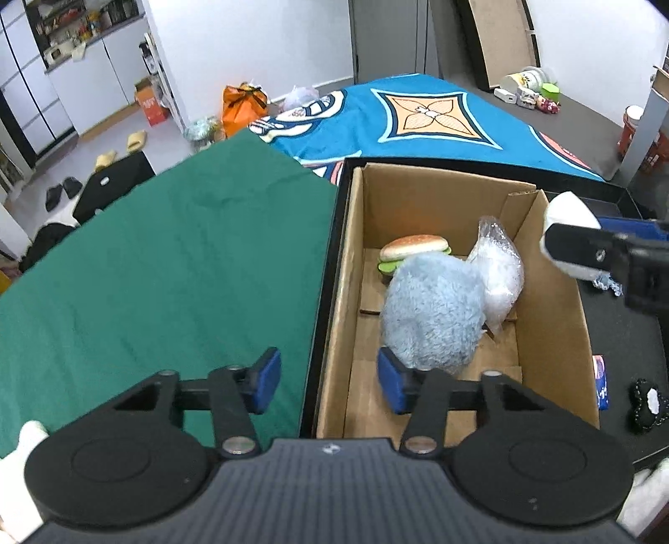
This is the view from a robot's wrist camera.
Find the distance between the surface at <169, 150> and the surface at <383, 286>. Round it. about 153 centimeters
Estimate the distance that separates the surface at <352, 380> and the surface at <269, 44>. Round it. about 146 centimeters
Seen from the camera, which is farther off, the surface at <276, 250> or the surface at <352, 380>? the surface at <276, 250>
